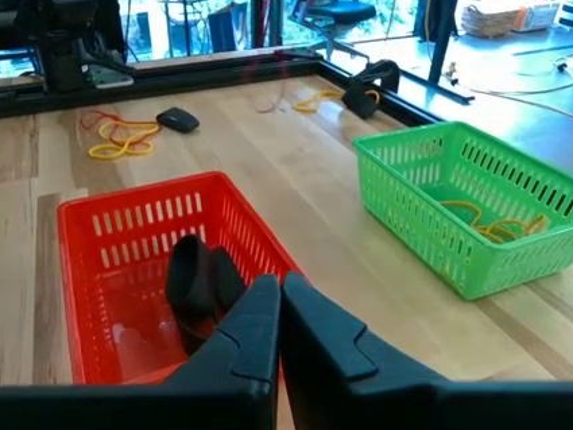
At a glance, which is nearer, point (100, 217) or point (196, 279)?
point (196, 279)

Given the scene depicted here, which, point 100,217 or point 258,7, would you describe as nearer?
point 100,217

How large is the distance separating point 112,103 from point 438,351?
505 mm

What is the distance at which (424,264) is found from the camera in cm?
32.3

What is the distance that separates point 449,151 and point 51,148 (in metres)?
0.40

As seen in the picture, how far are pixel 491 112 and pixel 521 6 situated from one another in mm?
1828

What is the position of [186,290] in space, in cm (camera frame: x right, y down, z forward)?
(-5.7, 4.3, 24.5)

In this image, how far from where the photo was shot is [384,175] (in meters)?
0.33

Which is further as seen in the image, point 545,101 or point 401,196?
point 545,101

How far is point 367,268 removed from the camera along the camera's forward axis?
316mm

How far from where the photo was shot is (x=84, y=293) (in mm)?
232

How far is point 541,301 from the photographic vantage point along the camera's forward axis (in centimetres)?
29.8

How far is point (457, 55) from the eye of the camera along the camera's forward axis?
12.898 feet

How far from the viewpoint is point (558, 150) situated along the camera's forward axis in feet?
8.14

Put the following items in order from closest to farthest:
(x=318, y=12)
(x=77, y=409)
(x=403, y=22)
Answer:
(x=77, y=409) < (x=318, y=12) < (x=403, y=22)

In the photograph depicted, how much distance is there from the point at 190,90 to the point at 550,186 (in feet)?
1.51

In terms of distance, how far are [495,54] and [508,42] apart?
1.406 feet

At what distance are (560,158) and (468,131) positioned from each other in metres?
2.36

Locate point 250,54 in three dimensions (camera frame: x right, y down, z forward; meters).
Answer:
(-0.061, -0.263, 0.719)

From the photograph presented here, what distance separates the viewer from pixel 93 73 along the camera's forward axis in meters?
0.59

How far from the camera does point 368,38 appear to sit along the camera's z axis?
12.064 ft

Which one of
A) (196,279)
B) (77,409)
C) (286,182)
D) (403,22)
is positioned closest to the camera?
(77,409)

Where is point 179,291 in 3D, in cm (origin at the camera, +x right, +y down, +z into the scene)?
(-6.1, 4.4, 24.5)
